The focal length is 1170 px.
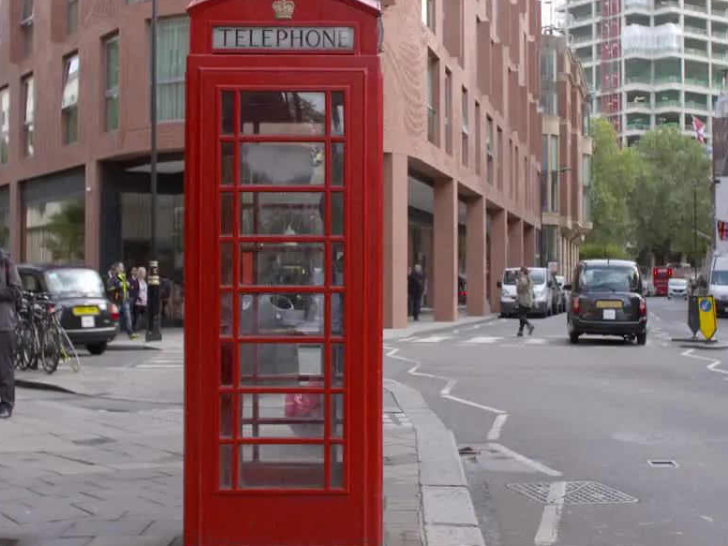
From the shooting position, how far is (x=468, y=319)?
40361 millimetres

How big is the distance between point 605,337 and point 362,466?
23.4 metres

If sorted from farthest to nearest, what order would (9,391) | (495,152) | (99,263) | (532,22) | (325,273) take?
(532,22)
(495,152)
(99,263)
(9,391)
(325,273)

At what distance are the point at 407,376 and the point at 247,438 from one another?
462 inches

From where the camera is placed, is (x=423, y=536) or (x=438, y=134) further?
(x=438, y=134)

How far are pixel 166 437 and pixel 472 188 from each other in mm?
31780

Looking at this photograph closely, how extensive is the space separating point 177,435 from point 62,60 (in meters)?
25.7

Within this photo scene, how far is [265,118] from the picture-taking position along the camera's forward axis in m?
5.19

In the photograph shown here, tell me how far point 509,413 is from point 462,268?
151ft

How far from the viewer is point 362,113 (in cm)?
512

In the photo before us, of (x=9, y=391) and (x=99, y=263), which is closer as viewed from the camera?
(x=9, y=391)

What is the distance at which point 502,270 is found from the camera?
1972 inches

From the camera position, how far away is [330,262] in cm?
514

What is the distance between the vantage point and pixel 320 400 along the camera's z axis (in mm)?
5256

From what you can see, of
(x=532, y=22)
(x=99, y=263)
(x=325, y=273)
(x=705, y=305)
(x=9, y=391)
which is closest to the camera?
(x=325, y=273)

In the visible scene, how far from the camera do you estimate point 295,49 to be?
204 inches

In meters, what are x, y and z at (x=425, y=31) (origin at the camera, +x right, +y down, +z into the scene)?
(1.75, -6.84, 32.97)

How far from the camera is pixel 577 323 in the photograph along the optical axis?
2477 centimetres

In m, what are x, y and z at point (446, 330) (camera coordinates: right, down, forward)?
(2.34, 1.62, 33.09)

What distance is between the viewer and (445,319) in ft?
125

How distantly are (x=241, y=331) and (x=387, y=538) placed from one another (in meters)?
1.50

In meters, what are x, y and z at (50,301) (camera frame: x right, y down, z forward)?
(-5.22, 0.47, 19.61)
